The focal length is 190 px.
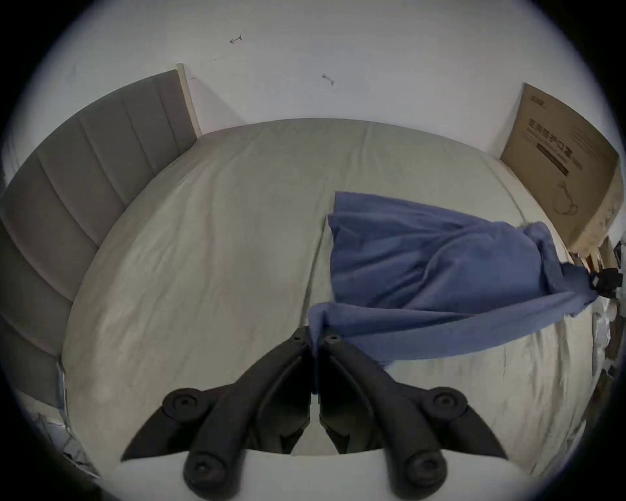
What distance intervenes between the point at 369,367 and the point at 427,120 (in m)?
0.876

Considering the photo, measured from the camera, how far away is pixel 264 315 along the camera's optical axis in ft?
0.582

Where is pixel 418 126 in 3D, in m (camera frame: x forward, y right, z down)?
(0.572, 0.432, -0.517)

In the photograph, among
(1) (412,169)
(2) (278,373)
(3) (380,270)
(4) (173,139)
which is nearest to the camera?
(2) (278,373)

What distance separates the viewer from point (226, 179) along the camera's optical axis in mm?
339

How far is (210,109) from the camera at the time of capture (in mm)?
566

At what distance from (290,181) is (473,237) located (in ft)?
1.028

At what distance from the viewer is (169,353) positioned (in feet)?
0.482

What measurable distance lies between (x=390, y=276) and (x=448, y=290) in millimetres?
72

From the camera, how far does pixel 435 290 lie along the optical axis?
0.170m

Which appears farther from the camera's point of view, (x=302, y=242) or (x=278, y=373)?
(x=302, y=242)

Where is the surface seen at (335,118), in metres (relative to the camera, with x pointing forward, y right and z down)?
(0.596, 0.086, -0.511)

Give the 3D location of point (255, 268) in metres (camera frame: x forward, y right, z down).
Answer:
(0.211, -0.068, 0.020)

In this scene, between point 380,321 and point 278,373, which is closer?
point 278,373

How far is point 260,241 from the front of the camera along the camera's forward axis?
235 millimetres

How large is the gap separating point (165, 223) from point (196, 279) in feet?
0.559

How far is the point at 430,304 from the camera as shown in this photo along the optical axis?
164mm

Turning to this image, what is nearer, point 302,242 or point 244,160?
point 302,242

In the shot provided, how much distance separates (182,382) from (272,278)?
0.520 ft

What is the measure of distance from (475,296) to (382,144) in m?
0.435

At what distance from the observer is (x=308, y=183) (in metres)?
0.310

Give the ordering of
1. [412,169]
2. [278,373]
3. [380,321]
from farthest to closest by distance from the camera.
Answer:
[412,169] > [380,321] > [278,373]

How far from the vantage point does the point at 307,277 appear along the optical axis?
0.202m
